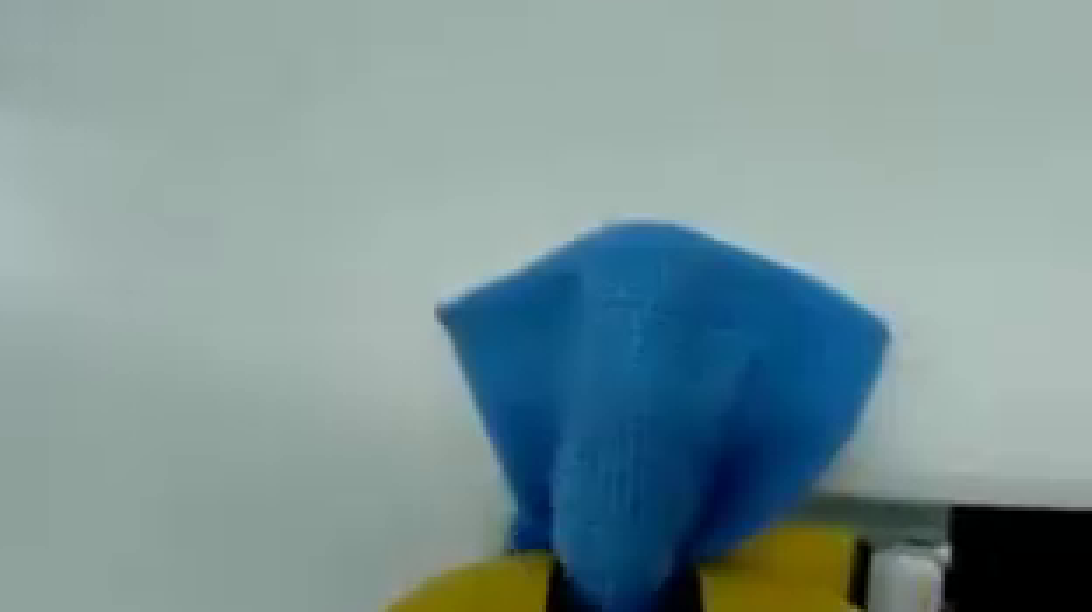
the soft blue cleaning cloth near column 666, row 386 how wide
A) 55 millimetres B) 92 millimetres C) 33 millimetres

A

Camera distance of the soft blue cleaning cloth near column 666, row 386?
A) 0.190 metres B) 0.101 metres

B

